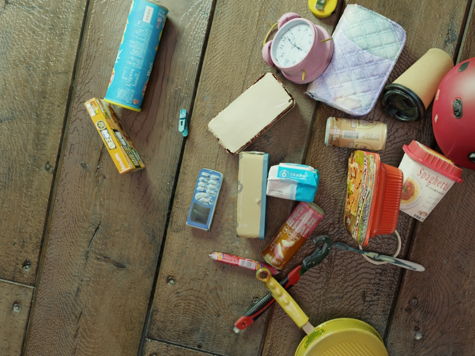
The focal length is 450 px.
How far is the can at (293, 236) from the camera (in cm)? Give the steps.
Edge pixels: (315, 204), (270, 265)
True size ≈ 15.3 cm
Apparent size = √((315 - 270)² + (265 - 204)²) = 76 px
Depth = focal length · true size / apparent size = 450 · 15.3 / 76 = 90.6 cm
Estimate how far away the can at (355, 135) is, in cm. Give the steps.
Edge pixels: (325, 131), (386, 137)
True size ≈ 12.2 cm
Apparent size = √((386 - 325)² + (137 - 131)²) = 61 px
Depth = focal length · true size / apparent size = 450 · 12.2 / 61 = 90.0 cm
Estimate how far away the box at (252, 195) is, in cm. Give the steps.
Edge pixels: (254, 151), (250, 238)
True size ≈ 17.1 cm
Apparent size = √((254 - 250)² + (238 - 151)²) = 87 px
Depth = focal length · true size / apparent size = 450 · 17.1 / 87 = 88.4 cm
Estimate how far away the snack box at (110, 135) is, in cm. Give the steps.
Edge pixels: (93, 97), (133, 172)
True size ≈ 16.7 cm
Apparent size = √((133 - 93)² + (172 - 97)²) = 85 px
Depth = focal length · true size / apparent size = 450 · 16.7 / 85 = 88.4 cm
